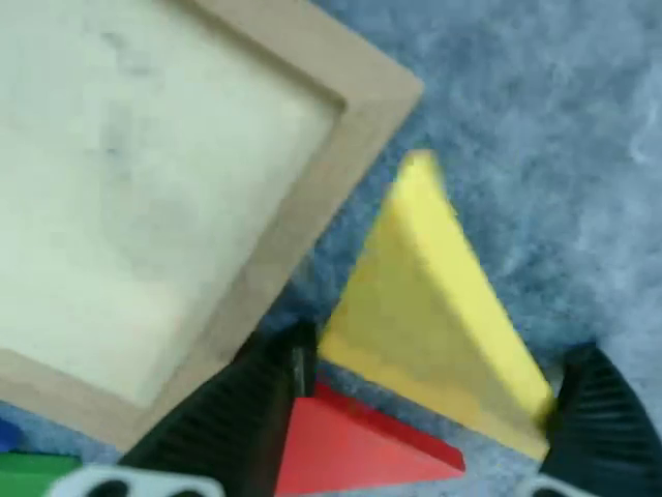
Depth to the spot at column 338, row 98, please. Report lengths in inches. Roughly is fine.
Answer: 3 inches
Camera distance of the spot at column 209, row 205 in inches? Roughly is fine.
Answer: 4 inches
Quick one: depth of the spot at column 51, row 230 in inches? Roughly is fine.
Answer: 4 inches
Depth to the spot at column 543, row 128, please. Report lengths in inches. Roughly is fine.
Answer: 4 inches
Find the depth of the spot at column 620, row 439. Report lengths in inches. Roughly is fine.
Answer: 3 inches
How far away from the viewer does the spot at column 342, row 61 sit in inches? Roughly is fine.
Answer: 3 inches
